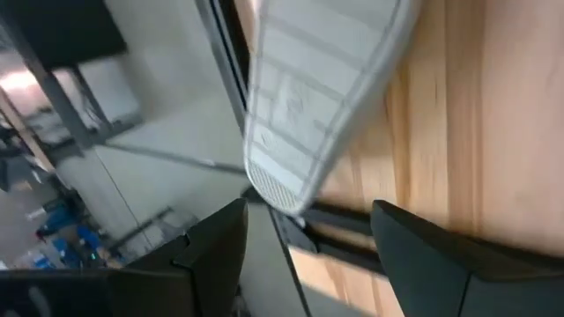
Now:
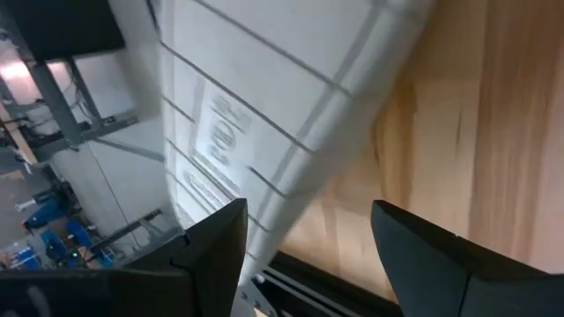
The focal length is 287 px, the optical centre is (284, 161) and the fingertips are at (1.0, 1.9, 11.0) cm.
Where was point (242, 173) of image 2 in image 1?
[306, 127]
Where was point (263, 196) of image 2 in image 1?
[321, 140]
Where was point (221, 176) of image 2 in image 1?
[291, 131]
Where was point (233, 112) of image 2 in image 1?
[301, 90]
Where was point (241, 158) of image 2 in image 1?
[307, 117]
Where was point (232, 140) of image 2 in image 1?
[300, 107]
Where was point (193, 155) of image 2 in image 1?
[271, 120]
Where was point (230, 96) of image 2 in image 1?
[298, 81]
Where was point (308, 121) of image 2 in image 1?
[351, 90]
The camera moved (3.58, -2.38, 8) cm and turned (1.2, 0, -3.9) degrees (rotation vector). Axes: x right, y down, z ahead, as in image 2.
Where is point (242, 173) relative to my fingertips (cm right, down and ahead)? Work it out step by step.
Match in image 1: (306, 127)
Lens distortion: small
Without the rotation = (306, 127) rotated by (-1.2, 0, 3.9) degrees = (308, 135)
Disparity in x = 308 - 242 = 66 px
Pixels from centre = 308 - 284 = 24 px
Depth = (focal length · move right - pixels from centre · move ahead) / disparity = (287 · 3.58 - 24 · 8) / 66 = (1027.46 - 192) / 66 = 835.46 / 66 = 12.7 cm
Right of the camera = (x - centre x) · depth / focal length = (242 - 284) · 12.7 / 287 = -1.9 cm
Down from the camera = (y - centre y) · depth / focal length = (173 - 161) · 12.7 / 287 = 0.5 cm
Offset = (right, down, depth) - fingertips = (-1.9, 0.5, 12.7) - (1.0, 1.9, 11.0) = (-2.9, -1.4, 1.7) cm
If I closed now, would that point be between the fingertips? no
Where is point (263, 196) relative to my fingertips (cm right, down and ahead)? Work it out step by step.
Match in image 1: (321, 140)
Lens distortion: small
Without the rotation = (321, 140) rotated by (-1.2, 0, 3.9) degrees = (322, 149)
Disparity in x = 322 - 263 = 59 px
Pixels from centre = 322 - 284 = 38 px
Depth = (focal length · move right - pixels from centre · move ahead) / disparity = (287 · 3.58 - 38 · 8) / 59 = (1027.46 - 304) / 59 = 723.46 / 59 = 12.3 cm
Right of the camera = (x - centre x) · depth / focal length = (263 - 284) · 12.3 / 287 = -0.9 cm
Down from the camera = (y - centre y) · depth / focal length = (196 - 161) · 12.3 / 287 = 1.5 cm
Offset = (right, down, depth) - fingertips = (-0.9, 1.5, 12.3) - (1.0, 1.9, 11.0) = (-1.9, -0.4, 1.3) cm
If I closed now, would that point be between the fingertips? maybe
